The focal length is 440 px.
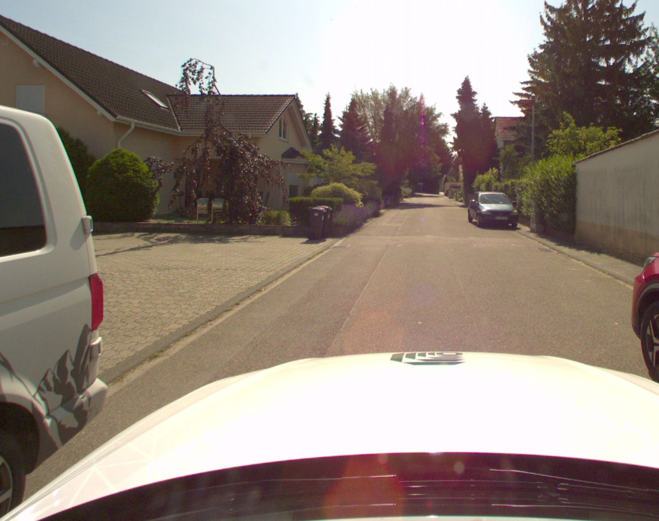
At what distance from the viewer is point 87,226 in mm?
2534

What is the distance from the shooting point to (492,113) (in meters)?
40.4

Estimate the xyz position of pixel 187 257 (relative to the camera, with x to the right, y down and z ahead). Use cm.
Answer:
(-406, -17, 1451)

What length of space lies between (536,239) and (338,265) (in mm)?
7132

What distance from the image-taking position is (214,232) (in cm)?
1518

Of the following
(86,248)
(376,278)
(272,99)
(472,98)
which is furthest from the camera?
(472,98)

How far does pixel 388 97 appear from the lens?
39.8 metres

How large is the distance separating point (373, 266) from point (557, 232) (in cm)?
788

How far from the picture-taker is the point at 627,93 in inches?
986

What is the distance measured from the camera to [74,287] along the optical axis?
2472 mm

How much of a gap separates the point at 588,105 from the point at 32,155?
101ft

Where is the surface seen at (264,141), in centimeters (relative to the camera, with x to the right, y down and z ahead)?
(-309, -580, 2233)

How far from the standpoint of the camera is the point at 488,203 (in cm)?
1696

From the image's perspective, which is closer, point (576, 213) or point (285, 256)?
point (285, 256)

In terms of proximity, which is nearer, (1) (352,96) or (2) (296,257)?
(2) (296,257)

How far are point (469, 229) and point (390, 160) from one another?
23.9 m

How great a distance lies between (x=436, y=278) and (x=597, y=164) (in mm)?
5976

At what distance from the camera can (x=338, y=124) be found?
36790 mm

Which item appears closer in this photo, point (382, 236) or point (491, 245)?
point (491, 245)

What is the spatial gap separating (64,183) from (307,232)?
12382 millimetres

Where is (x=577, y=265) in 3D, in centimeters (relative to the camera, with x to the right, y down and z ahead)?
(496, 17, 823)

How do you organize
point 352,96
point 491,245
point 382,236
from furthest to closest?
1. point 352,96
2. point 382,236
3. point 491,245

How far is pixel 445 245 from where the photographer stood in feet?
36.8
